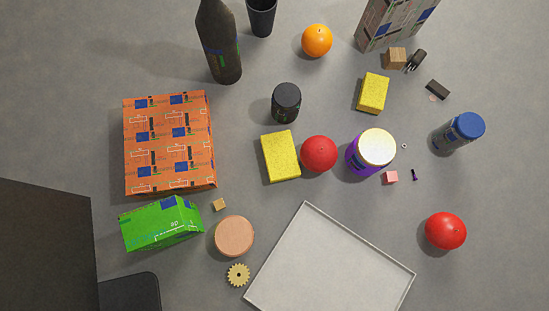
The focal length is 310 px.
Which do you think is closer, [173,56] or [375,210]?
[375,210]

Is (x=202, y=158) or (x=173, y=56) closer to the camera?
(x=202, y=158)

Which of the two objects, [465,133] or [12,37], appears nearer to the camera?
[465,133]

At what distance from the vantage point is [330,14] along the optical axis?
823mm

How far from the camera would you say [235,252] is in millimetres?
630

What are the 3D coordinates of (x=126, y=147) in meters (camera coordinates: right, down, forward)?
(-0.314, -0.016, 0.654)

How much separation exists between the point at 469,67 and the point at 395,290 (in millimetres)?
585

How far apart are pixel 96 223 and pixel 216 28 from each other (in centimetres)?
48.4

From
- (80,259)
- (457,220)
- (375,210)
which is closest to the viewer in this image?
(80,259)

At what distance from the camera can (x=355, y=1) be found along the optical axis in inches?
32.92

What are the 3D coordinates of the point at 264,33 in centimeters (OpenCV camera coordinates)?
(-2.7, -30.6, 77.9)

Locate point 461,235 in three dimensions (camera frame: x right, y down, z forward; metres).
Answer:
(0.374, 0.160, 0.617)

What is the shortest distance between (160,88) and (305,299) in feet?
1.928

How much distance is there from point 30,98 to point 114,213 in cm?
35.7

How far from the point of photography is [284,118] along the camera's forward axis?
2.305ft

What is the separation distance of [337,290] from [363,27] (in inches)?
23.85

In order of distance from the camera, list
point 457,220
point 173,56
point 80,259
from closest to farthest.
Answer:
point 80,259
point 457,220
point 173,56

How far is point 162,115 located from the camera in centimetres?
67.5

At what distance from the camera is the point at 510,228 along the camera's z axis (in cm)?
69.3

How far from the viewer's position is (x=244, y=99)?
0.754m

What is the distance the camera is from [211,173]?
2.117ft

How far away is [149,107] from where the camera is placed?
2.227 feet

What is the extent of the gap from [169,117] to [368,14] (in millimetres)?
504
